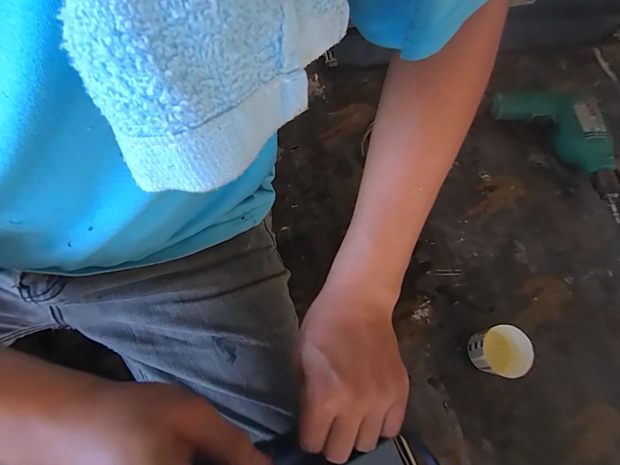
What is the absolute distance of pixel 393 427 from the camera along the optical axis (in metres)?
0.241

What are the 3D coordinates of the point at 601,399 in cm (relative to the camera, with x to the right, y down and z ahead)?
(36.7, 21.0, 42.2)

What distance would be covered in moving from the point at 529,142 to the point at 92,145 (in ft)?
2.047

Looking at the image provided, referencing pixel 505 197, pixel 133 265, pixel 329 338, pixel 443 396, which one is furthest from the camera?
pixel 505 197

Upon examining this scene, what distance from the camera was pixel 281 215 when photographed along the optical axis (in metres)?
0.496

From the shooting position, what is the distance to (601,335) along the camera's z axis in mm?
451

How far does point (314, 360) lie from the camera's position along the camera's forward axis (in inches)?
9.40

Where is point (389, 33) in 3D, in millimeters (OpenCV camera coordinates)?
(49, -122, 209)

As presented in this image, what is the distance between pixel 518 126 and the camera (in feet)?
1.862

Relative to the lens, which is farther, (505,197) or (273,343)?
(505,197)

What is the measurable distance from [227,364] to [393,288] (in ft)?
0.522

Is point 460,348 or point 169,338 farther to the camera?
point 460,348

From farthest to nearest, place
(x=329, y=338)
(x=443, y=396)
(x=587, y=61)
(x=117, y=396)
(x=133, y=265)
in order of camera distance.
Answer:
(x=587, y=61), (x=443, y=396), (x=133, y=265), (x=329, y=338), (x=117, y=396)

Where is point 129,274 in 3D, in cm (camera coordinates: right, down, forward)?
(-15.4, 3.6, 29.0)

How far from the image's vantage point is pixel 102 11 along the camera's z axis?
0.075 meters

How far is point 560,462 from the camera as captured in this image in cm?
40.5

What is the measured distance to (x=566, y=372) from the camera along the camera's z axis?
0.431 meters

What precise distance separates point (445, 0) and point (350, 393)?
238 mm

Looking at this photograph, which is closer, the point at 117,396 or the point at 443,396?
the point at 117,396

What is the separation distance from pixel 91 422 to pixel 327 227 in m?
0.364

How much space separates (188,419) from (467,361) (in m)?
0.372

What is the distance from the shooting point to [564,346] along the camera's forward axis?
0.444 meters
